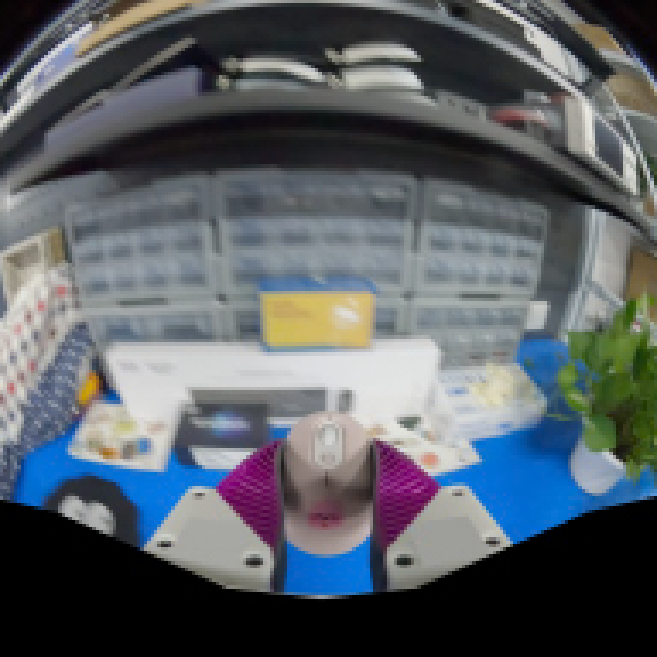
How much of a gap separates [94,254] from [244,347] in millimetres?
315

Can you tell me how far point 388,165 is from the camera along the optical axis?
51.8 centimetres

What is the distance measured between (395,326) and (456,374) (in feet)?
0.477

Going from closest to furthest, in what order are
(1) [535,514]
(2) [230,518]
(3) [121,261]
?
(2) [230,518] → (1) [535,514] → (3) [121,261]

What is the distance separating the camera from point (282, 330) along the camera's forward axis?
1.308 ft

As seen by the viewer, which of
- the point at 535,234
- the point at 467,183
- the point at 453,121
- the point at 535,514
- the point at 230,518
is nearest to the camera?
the point at 230,518

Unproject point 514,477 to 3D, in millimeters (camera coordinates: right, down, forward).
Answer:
(300, 238, 363)

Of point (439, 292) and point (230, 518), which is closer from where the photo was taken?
point (230, 518)

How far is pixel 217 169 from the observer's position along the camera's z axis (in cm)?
48.4

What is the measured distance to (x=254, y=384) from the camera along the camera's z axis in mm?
435

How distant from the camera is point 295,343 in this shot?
1.344ft

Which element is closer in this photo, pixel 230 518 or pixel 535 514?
pixel 230 518

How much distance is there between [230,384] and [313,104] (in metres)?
0.385

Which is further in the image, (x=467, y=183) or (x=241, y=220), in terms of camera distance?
(x=467, y=183)

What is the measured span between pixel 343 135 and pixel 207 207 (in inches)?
11.68

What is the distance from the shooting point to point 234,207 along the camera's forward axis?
0.376m

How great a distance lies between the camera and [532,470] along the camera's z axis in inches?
14.46

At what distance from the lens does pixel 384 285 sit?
459mm

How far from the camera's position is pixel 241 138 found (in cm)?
46.0

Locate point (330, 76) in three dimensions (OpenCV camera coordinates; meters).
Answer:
(0.004, -0.324, 0.282)

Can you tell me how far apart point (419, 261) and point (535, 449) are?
398 millimetres

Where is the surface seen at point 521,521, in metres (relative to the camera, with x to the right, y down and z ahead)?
(0.279, 0.277, 0.285)

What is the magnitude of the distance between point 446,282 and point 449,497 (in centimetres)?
43.3
